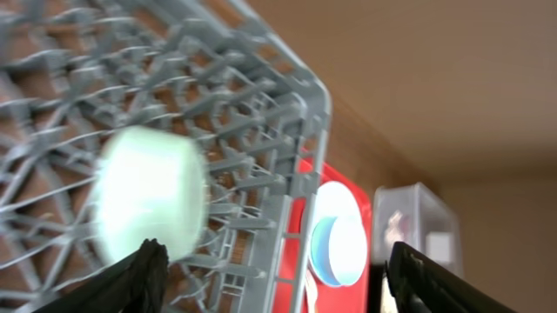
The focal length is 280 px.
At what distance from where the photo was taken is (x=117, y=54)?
0.286 metres

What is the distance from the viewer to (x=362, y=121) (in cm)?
70.1

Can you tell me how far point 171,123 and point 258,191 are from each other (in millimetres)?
152

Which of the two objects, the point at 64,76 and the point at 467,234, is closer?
the point at 64,76

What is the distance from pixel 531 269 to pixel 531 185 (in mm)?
260

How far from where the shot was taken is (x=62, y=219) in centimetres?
23.9

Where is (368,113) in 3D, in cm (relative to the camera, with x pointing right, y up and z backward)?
(21.8, 10.7, -68.7)

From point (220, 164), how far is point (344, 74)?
0.350m

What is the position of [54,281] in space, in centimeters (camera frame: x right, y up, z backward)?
(-18.3, -10.1, -22.8)

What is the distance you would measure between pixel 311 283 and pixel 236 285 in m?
0.146

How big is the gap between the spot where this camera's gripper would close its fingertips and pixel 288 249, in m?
0.363

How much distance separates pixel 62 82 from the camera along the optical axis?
0.255 metres

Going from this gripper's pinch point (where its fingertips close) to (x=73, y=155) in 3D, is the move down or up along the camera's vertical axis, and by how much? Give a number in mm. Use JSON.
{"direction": "up", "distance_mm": 36}

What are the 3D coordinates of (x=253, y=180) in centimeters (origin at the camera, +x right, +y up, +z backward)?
(-3.5, -3.1, -38.5)

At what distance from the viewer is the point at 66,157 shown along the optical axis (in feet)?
0.820

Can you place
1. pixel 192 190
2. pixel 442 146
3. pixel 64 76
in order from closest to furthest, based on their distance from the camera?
pixel 192 190
pixel 64 76
pixel 442 146

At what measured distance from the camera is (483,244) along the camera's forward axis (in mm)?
941

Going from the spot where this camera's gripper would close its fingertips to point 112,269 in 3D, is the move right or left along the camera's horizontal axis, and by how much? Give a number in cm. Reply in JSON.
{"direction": "left", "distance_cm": 4.2}

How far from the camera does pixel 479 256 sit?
3.074ft

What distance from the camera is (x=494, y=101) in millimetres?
584

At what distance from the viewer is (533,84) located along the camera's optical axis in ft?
1.736

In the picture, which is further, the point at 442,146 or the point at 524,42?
the point at 442,146

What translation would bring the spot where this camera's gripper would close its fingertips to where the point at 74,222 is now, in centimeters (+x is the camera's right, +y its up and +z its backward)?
(-17.7, -2.3, -14.8)

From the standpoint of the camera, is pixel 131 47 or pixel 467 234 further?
pixel 467 234

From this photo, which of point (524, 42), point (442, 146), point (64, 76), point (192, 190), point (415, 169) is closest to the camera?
point (192, 190)

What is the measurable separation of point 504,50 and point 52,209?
0.648m

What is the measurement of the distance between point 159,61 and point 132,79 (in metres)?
0.041
